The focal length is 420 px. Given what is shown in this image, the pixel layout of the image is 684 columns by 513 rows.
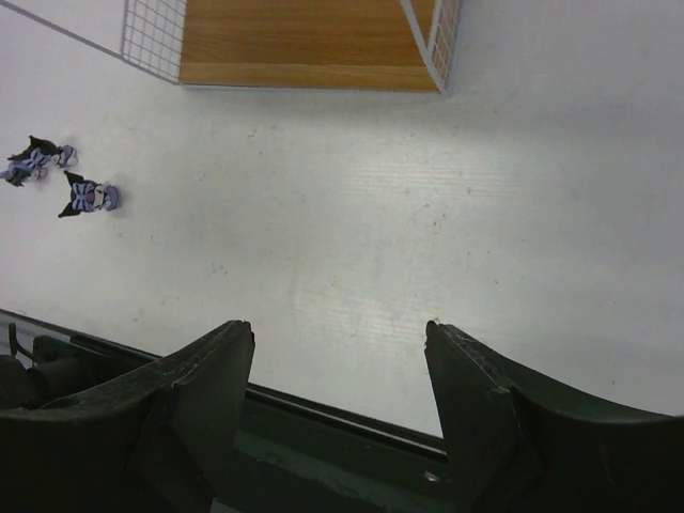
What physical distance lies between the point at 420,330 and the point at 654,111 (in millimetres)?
244

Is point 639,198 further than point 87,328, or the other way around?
point 87,328

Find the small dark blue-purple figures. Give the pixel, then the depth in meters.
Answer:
(89, 197), 0.474 meters

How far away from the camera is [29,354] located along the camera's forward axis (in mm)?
580

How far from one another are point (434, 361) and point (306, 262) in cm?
29.1

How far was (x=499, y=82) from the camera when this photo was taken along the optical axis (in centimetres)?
34.2

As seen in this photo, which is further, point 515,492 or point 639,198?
point 639,198

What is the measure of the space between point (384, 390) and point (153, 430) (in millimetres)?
343

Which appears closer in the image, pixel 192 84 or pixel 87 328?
pixel 192 84

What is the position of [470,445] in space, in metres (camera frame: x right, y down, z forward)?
(0.031, 0.045, 0.098)

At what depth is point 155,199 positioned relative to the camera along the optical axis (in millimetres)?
492

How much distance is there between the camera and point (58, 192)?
1.835ft

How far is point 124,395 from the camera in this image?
0.252ft

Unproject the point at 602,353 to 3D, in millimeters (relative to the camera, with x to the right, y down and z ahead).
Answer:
(203, 76, 322)

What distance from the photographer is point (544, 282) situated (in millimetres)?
336

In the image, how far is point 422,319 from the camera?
37.6cm

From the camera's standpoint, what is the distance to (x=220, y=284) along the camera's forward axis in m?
0.462

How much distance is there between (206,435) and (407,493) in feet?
1.156
